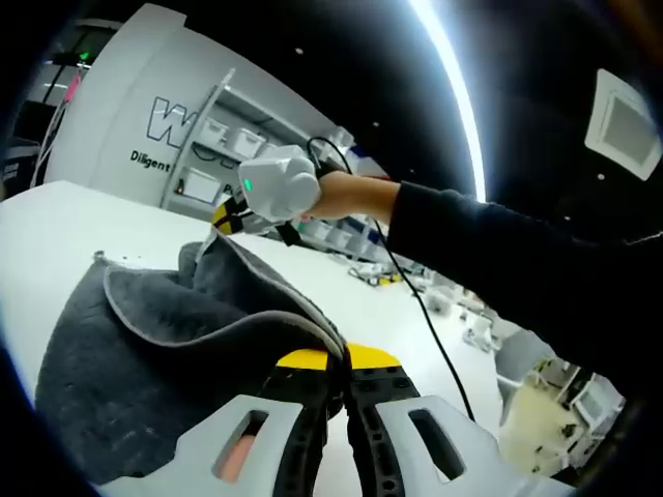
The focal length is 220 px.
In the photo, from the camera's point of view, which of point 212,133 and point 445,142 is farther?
point 445,142

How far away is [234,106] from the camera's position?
1.827 metres

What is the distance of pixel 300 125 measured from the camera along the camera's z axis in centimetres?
281.0

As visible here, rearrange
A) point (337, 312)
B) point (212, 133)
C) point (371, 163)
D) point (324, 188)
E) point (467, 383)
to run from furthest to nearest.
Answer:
point (371, 163) → point (212, 133) → point (337, 312) → point (467, 383) → point (324, 188)

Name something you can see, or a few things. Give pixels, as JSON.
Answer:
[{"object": "white table", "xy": [62, 238]}, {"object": "dark sleeve", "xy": [497, 259]}, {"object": "dark grey towel", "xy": [155, 352]}]

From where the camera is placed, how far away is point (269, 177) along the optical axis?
0.617 feet

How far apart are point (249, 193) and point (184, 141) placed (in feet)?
8.322

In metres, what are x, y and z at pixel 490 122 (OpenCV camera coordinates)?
(1.942, -1.575, 1.902)

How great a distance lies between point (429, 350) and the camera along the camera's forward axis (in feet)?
1.559

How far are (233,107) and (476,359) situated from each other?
9.147 ft

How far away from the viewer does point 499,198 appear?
11.514 ft

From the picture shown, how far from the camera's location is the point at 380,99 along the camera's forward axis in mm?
2447

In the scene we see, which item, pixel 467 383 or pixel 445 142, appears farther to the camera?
pixel 445 142

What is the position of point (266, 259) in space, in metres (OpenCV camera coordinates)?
(-0.243, 0.038, 0.753)

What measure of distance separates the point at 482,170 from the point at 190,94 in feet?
12.905

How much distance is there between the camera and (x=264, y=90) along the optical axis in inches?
87.87

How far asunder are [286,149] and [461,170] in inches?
161.84

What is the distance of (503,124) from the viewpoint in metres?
1.779
